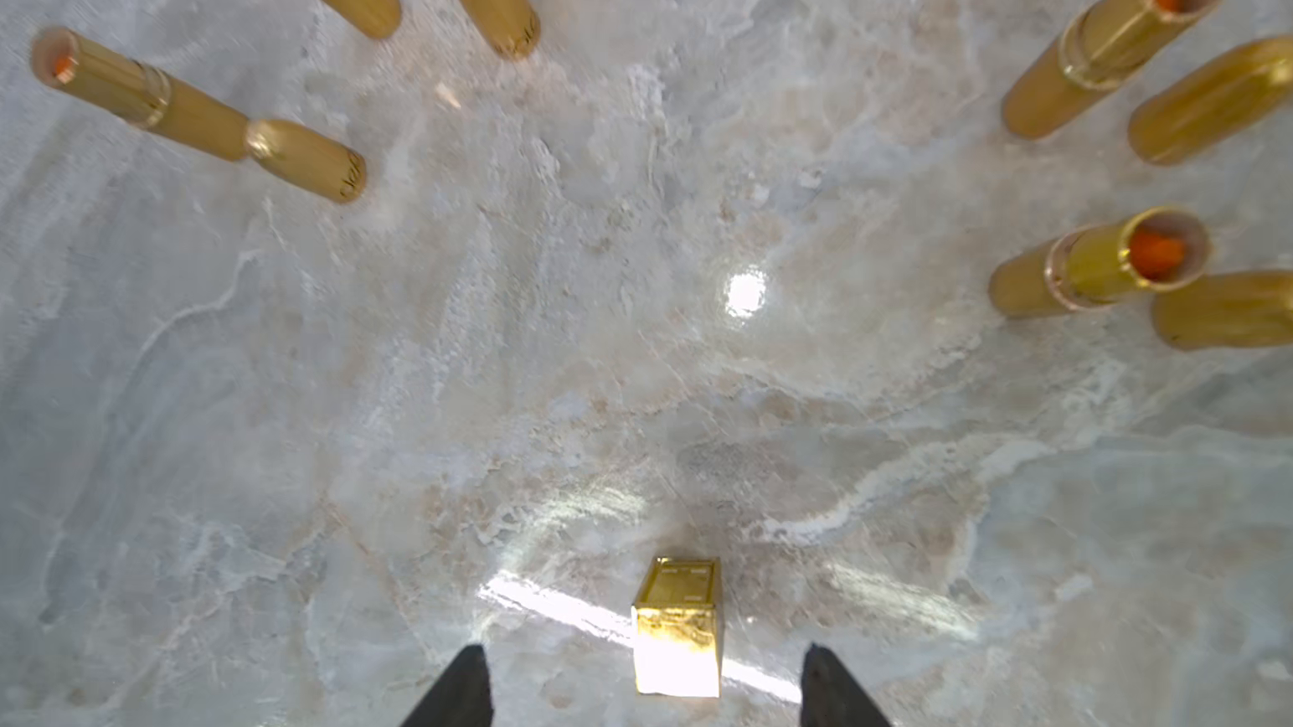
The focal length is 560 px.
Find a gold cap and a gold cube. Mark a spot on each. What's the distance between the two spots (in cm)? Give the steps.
Gold cap: pixel (1249, 79), depth ≈ 13.3 cm
Gold cube: pixel (674, 610), depth ≈ 14.5 cm
Difference in the image plane ≈ 18.3 cm
Depth difference = 14.5 − 13.3 = 1.2 cm
Total distance = √(difference in the image plane² + depth difference²) = √(18.3² + 1.2²) = 18.3 cm
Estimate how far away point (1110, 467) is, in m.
0.166
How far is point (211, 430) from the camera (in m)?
0.215
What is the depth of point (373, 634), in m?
0.202
